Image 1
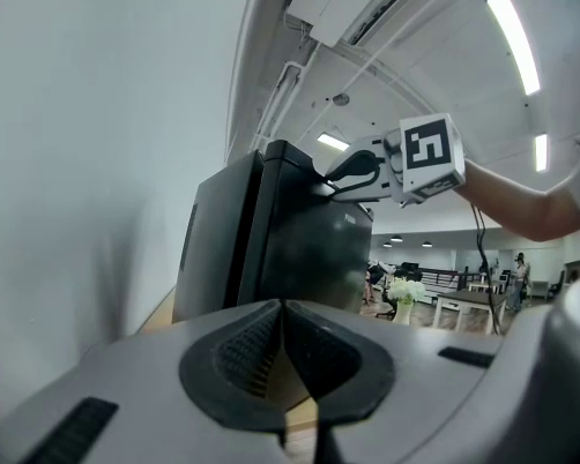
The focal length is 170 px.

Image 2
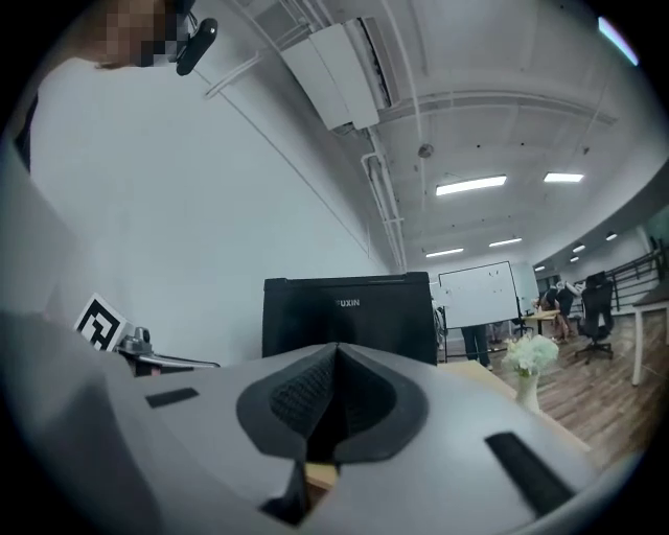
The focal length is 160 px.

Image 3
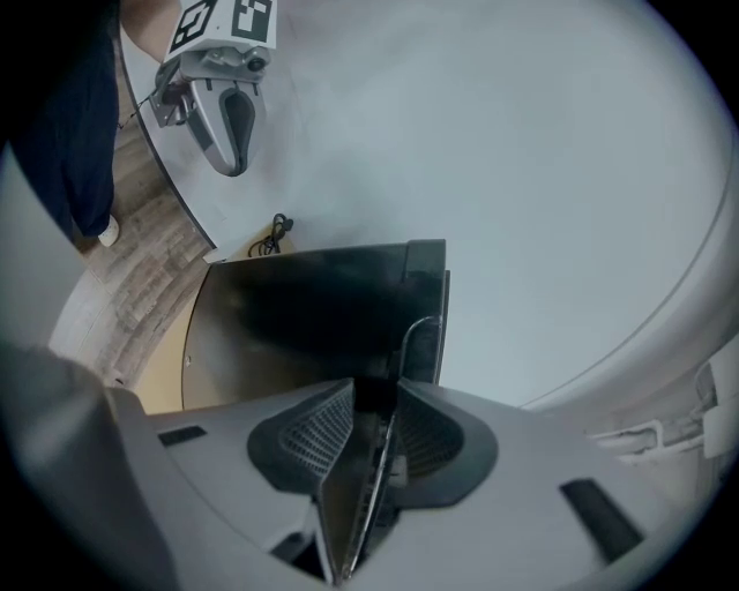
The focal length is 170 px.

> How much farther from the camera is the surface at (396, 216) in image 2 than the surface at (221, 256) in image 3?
1802 millimetres
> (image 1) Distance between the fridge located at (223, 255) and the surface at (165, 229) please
525 millimetres
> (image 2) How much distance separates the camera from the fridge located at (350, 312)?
336 millimetres
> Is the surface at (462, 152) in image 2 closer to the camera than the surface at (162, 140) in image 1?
no
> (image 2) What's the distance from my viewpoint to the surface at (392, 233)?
3266 millimetres
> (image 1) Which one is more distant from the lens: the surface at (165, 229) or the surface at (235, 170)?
the surface at (165, 229)
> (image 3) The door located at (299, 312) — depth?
148 millimetres
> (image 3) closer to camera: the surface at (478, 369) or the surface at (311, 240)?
the surface at (311, 240)
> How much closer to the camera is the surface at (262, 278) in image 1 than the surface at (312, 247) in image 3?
385 millimetres
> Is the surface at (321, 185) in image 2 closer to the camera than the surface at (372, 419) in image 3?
no
